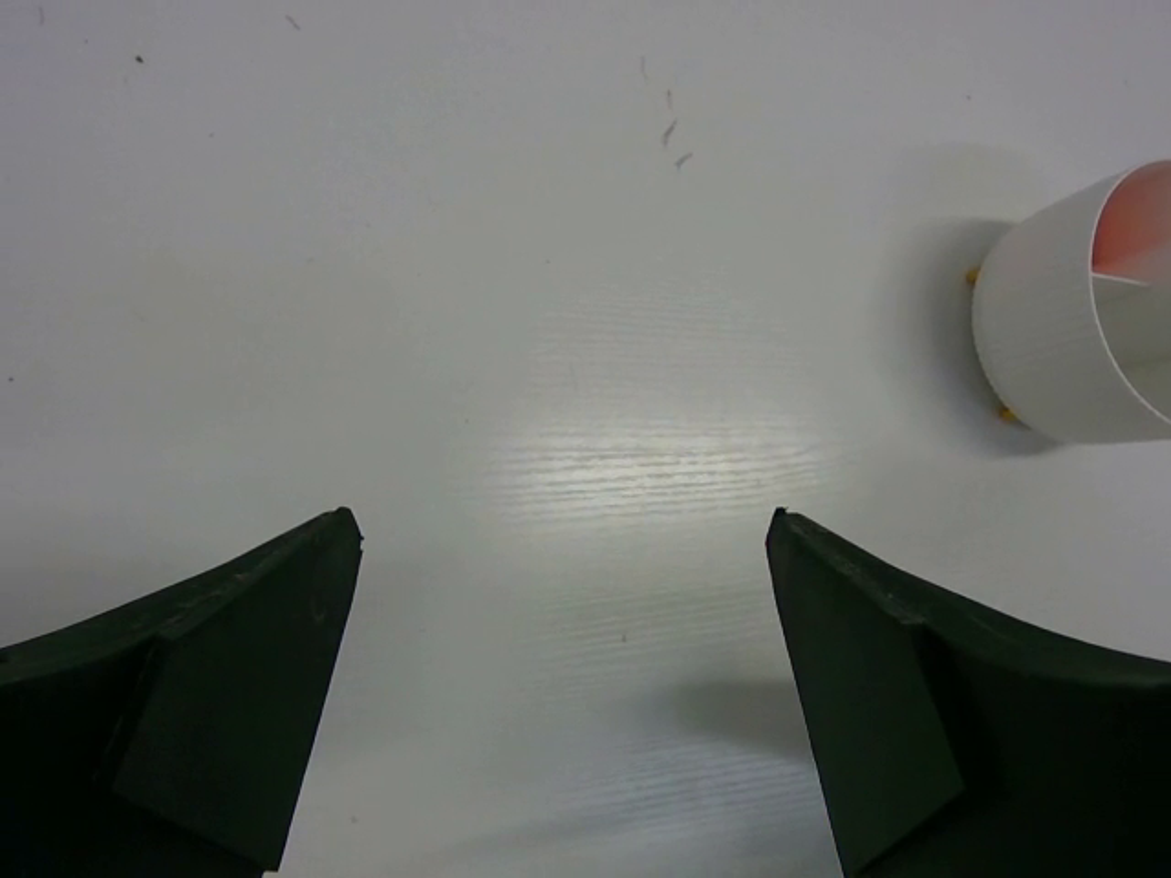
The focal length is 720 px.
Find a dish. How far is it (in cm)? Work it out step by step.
Position in the image: (1051, 330)
Edge pixels: (1071, 194), (1071, 441)
Size in the image = 441 - 194 = 247 px
Actual size ≈ 13.3 cm
Distance from the camera = focal length × actual size / size in the image = 720 × 13.3 / 247 = 38.8 cm
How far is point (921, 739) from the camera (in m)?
0.083
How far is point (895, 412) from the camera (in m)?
0.420
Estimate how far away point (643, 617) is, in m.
0.364
